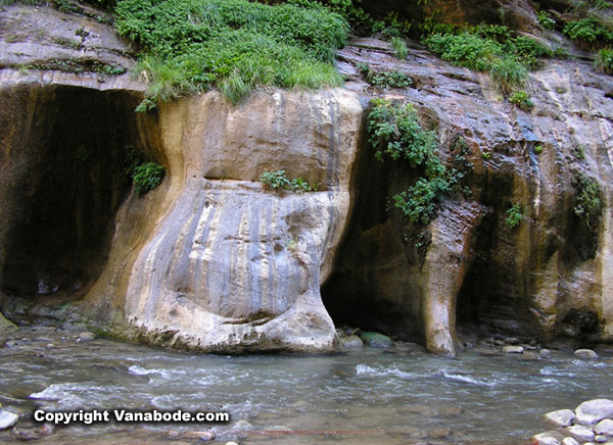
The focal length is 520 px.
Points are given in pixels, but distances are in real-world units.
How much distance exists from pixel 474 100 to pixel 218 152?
5012 millimetres

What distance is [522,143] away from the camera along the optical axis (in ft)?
29.1

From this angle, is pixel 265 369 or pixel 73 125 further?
pixel 73 125

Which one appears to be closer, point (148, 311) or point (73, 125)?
point (148, 311)

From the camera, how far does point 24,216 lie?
800 centimetres

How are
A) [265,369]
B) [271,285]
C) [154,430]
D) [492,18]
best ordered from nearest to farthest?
[154,430]
[265,369]
[271,285]
[492,18]

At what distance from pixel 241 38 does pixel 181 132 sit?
2.56 metres

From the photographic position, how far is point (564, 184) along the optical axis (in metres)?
8.59

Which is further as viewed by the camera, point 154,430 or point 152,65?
point 152,65

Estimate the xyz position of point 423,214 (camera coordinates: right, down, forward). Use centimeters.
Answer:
(182, -12, 815)

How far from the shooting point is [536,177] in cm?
859

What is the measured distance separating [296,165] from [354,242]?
6.05ft

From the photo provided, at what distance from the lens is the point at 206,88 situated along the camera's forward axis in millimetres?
7859

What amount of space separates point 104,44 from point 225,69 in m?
2.15

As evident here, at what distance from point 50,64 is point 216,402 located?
19.2ft

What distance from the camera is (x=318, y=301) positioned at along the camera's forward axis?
23.2ft

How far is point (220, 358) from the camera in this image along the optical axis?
6223 millimetres

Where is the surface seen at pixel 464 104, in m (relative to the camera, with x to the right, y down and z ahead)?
(2.81, -2.10, 9.33)

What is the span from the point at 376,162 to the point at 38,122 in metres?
5.13

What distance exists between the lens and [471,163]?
8477mm

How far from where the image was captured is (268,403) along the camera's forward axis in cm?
459

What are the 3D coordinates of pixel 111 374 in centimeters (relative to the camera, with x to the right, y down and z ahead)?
(-194, 151, 523)

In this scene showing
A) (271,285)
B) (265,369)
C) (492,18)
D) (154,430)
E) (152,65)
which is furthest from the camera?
(492,18)
